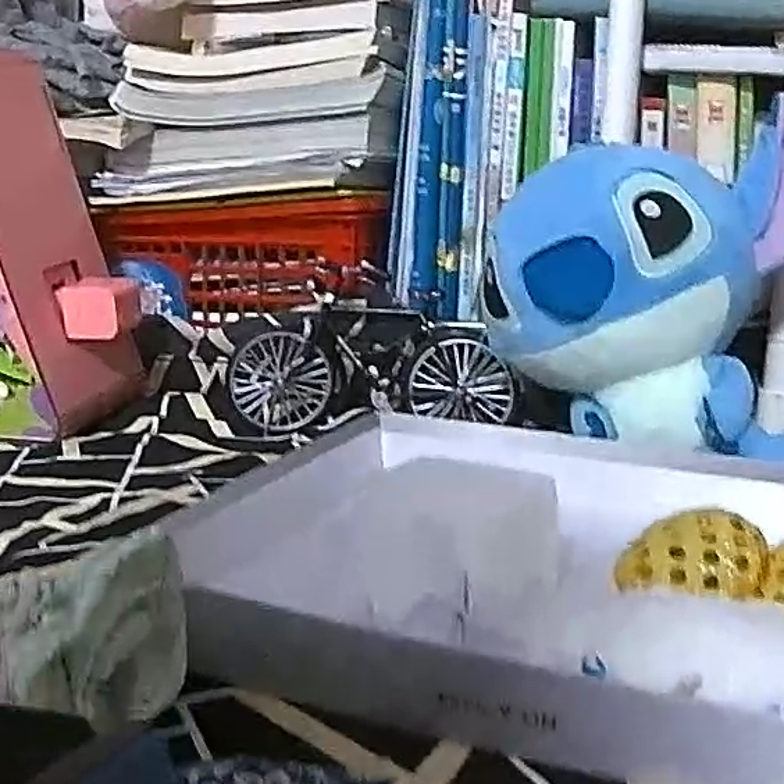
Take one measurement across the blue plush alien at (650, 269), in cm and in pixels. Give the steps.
True span ≈ 14.7 cm
Edges: (650, 148), (651, 444)
Apparent span = √((651 − 650)² + (444 − 148)²) = 296 px
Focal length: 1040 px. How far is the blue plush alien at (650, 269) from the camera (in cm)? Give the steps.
Depth = focal length × true span / apparent span = 1040 × 14.7 / 296 = 51.6 cm
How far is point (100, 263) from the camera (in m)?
0.66
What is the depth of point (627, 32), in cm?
56.2
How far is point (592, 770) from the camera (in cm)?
29.5
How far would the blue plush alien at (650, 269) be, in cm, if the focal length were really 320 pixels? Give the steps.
Depth = focal length × true span / apparent span = 320 × 14.7 / 296 = 15.9 cm
